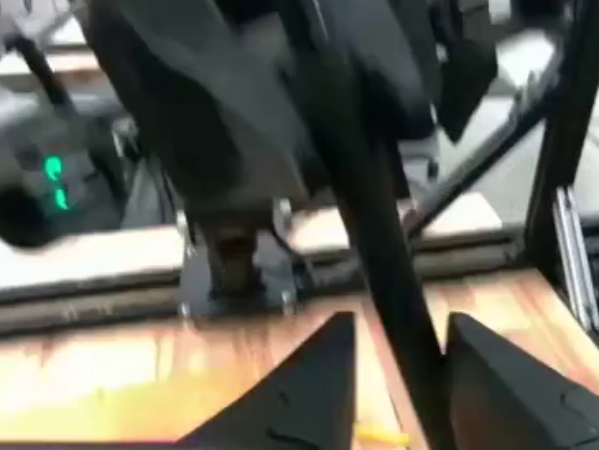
**Question:** Alignment to the black pen at <389, 277>, two components please: lateral and vertical.
**Answer:** Left by 5 mm, up by 16 mm

**Question:** From this vantage point, how far off is the black pen at <389, 277>?
**Answer:** Roughly 100 mm

